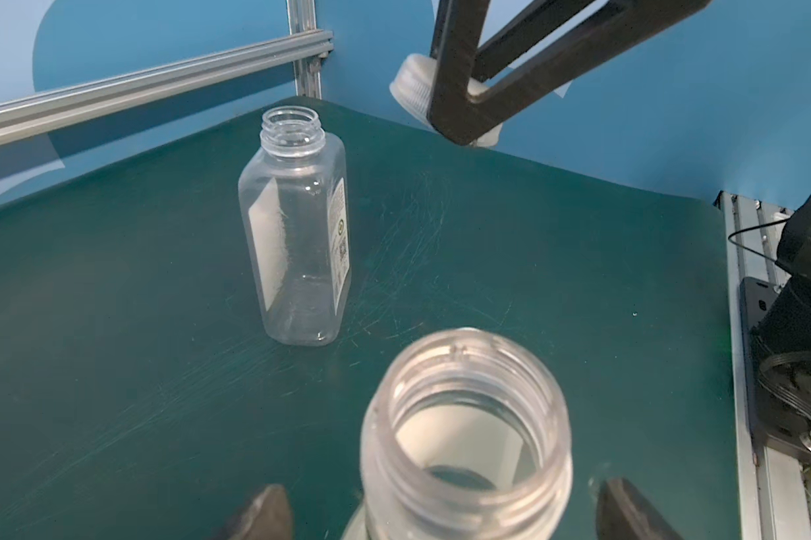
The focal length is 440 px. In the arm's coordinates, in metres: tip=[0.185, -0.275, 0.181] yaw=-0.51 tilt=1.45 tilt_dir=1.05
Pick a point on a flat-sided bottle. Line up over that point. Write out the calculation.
Flat-sided bottle: at (300, 234)
Spot straight below the gripper: below the image
Gap right in the image ≈ -0.087 m
Gap up in the image ≈ 0.186 m
Image right, in the arm's axes = (cos(yaw), sin(yaw)) = (cos(-0.51), sin(-0.51)) = (0.873, -0.488)
Image up, in the arm's axes = (-sin(yaw), cos(yaw)) = (0.488, 0.873)
Move = gap right × image right + gap up × image up = -0.087 × (0.873, -0.488) + 0.186 × (0.488, 0.873) = (0.015, 0.205) m
Goal = tip + move = (0.185, -0.275) + (0.015, 0.205) = (0.200, -0.070) m
Distance to move = √(0.015² + 0.205²) = 0.206 m
Lined up before the move (within 0.02 m)? 0.206 ≥ 0.02, so no
